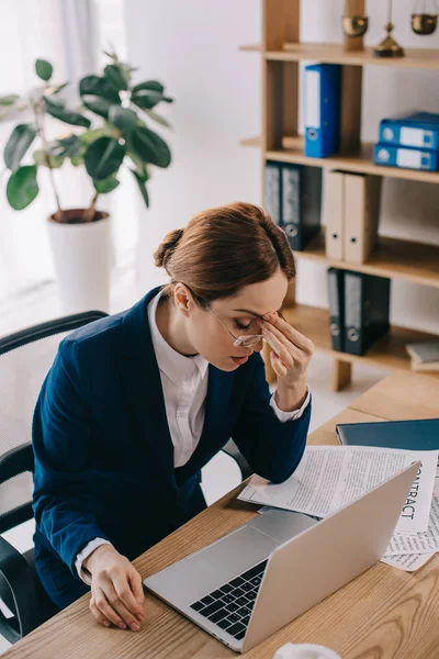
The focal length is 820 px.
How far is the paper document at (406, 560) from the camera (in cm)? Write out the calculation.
Opposite edges: (383, 557), (438, 553)
True size ~ 8.4 cm
Apparent size = sqrt((438 - 383)**2 + (557 - 553)**2) = 55 px
Depth = focal length * true size / apparent size = 820 * 8.4 / 55 = 125.2 cm
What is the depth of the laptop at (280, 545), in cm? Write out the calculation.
Opposite edges: (167, 605), (418, 462)
True size ~ 39.5 cm
Apparent size = sqrt((418 - 167)**2 + (605 - 462)**2) = 289 px
Depth = focal length * true size / apparent size = 820 * 39.5 / 289 = 112.1 cm
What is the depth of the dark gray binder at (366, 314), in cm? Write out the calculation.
Opposite edges: (362, 273), (362, 355)
True size ~ 31.2 cm
Apparent size = 355 - 273 = 82 px
Depth = focal length * true size / apparent size = 820 * 31.2 / 82 = 312.0 cm
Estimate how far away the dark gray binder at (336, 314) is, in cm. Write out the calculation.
Opposite edges: (335, 268), (335, 350)
True size ~ 31.7 cm
Apparent size = 350 - 268 = 82 px
Depth = focal length * true size / apparent size = 820 * 31.7 / 82 = 317.0 cm
